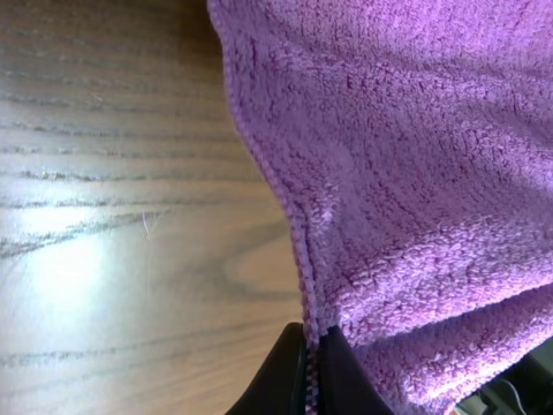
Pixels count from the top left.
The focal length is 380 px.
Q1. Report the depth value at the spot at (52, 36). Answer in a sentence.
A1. The spot at (52, 36) sits about 10.8 cm away.

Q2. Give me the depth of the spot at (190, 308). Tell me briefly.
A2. About 18.8 cm from the camera.

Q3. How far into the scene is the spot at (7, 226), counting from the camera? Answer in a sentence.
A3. That's 12.8 cm.

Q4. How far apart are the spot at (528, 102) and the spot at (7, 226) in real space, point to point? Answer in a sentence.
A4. That's roughly 24.4 cm.

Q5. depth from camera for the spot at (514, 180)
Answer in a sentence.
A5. The camera is 17.6 cm from the spot at (514, 180).

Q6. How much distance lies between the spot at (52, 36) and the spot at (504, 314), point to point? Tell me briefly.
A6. Roughly 20.3 cm in a straight line.

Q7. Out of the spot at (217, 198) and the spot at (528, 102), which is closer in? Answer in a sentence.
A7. That would be the spot at (217, 198).

